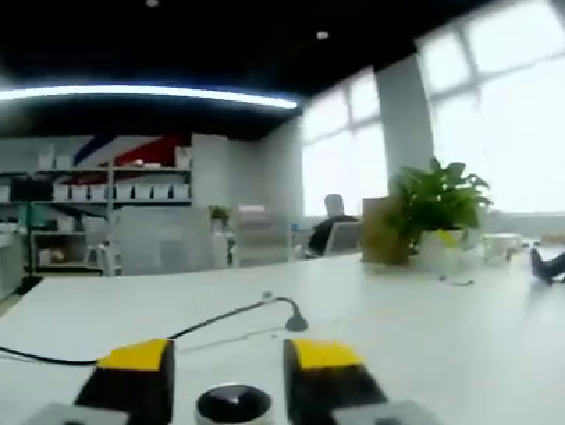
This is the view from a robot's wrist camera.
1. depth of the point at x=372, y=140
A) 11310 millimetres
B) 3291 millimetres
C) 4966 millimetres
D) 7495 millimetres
B
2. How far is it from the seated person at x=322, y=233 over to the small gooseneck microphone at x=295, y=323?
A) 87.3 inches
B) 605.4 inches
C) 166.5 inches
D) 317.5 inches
A
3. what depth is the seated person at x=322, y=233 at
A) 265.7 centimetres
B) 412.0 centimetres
A
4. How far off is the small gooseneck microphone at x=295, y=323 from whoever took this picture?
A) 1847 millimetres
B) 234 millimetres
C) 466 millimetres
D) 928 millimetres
C
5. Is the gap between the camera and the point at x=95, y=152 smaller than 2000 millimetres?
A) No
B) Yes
A
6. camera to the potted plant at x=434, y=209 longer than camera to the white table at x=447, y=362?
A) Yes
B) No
A
